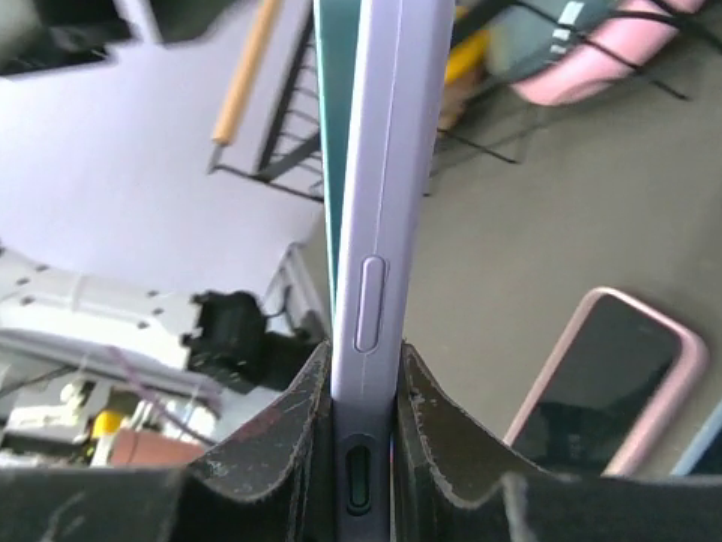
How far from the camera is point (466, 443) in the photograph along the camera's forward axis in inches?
3.34

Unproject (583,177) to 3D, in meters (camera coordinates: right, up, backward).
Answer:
(0.150, 0.063, -0.392)

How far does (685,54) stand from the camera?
0.346m

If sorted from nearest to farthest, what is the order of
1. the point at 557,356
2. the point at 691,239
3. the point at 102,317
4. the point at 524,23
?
the point at 691,239 < the point at 557,356 < the point at 524,23 < the point at 102,317

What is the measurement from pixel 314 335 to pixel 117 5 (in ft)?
1.545

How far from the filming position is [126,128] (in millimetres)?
802

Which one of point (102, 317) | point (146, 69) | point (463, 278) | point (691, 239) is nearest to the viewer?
point (691, 239)

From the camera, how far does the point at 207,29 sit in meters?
0.253

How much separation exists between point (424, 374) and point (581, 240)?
0.943 ft

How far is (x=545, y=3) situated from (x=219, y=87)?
53.4 centimetres

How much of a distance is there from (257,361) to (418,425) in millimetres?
535

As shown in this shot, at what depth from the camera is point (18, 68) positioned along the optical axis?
0.243 m

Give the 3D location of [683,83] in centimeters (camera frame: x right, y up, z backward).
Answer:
(19.2, 11.2, -34.1)

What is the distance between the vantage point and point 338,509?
10.6 cm

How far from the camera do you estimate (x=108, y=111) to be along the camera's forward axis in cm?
78.9

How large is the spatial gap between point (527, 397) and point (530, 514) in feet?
1.163

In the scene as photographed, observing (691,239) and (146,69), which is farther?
(146,69)

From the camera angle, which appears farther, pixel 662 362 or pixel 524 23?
pixel 524 23

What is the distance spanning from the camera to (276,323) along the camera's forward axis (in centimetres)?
86.6

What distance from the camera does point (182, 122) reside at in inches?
32.09

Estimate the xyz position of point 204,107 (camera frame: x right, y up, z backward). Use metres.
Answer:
(-0.213, 0.224, -0.813)

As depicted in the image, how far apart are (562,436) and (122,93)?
2.323 ft
